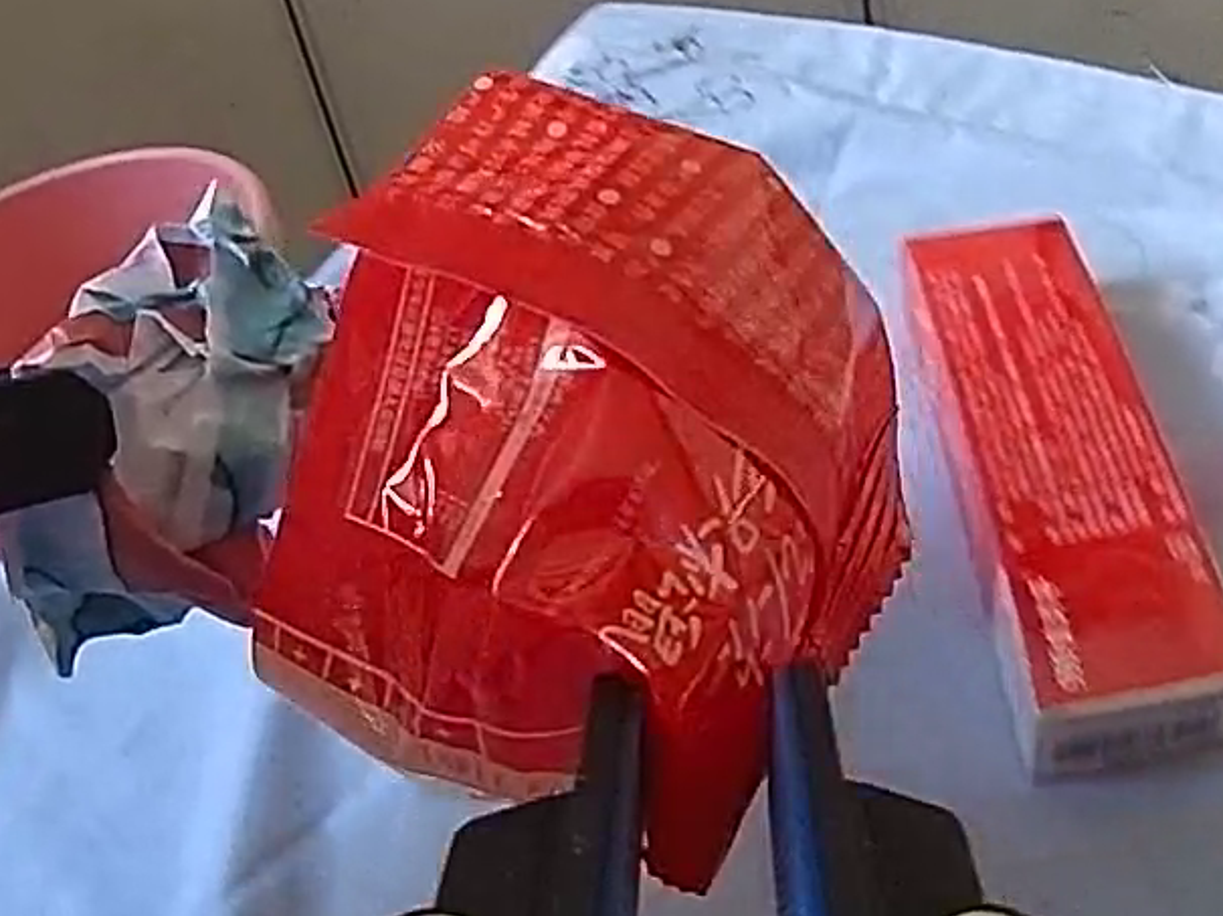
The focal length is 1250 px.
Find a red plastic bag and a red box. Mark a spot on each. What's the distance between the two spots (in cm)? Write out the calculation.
Red plastic bag: at (599, 425), depth ≈ 13.4 cm
Red box: at (1094, 563), depth ≈ 22.2 cm
Difference in the image plane ≈ 8.9 cm
Depth difference = 22.2 − 13.4 = 8.8 cm
Distance = √(difference in the image plane² + depth difference²) = √(8.9² + 8.8²) = 12.5 cm
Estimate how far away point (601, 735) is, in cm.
10.8
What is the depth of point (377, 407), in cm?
14.9
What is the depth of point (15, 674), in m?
0.266
